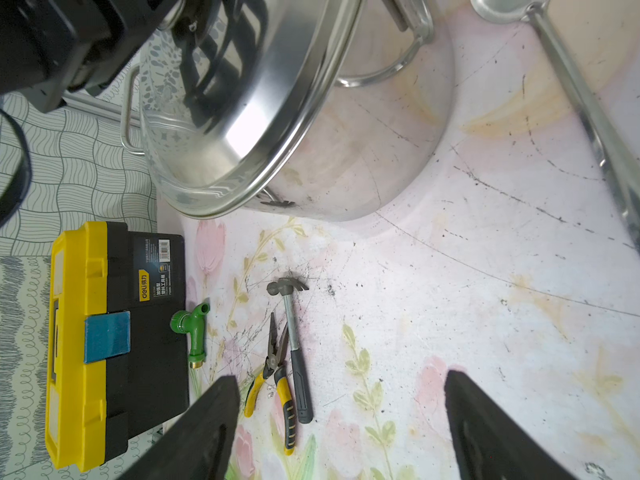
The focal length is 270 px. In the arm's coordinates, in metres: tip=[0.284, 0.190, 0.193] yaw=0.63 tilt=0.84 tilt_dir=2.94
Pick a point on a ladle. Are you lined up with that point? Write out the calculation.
Ladle: pixel (611, 166)
Spot straight below the gripper: (463, 318)
Offset right in the image ~ 0.101 m
Offset up in the image ~ 0.106 m
Image right, in the arm's axes = (cos(yaw), sin(yaw)) = (cos(0.63), sin(0.63)) = (0.808, 0.589)
Image up, in the arm's axes = (-sin(yaw), cos(yaw)) = (-0.589, 0.808)
Move = offset right * image right + offset up * image up = 0.101 * (0.808, 0.589) + 0.106 * (-0.589, 0.808) = (0.019, 0.145) m
Goal = tip + move = (0.284, 0.190) + (0.019, 0.145) = (0.303, 0.335) m
Length of the move = sqrt(0.019**2 + 0.145**2) = 0.146 m
Lined up (within 0.02 m)? 0.146 >= 0.02, so no
